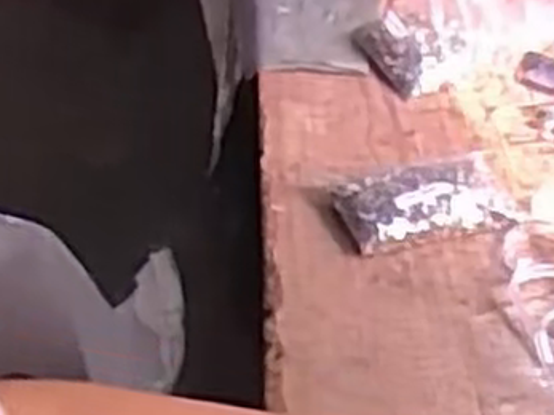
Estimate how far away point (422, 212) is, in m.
0.811
